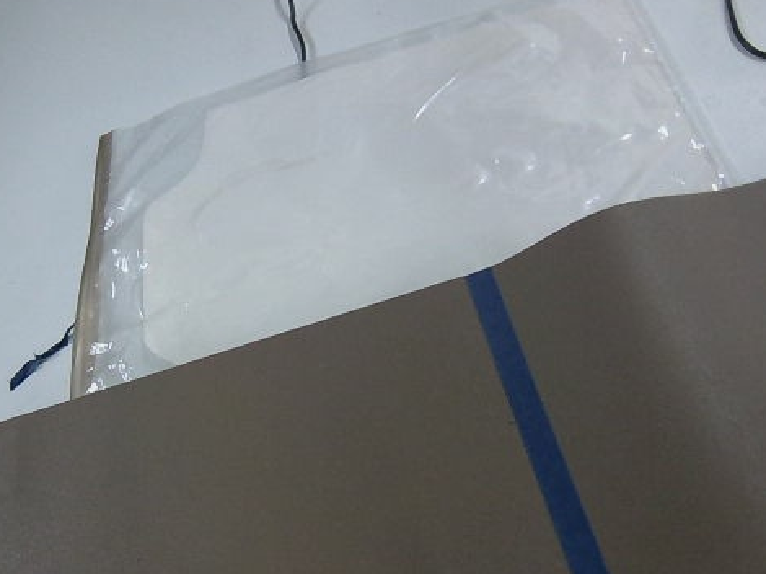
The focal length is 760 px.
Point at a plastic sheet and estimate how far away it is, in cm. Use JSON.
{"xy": [343, 183], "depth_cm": 46.9}
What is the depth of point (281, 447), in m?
0.274
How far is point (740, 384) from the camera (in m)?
0.236
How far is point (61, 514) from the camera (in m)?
0.288
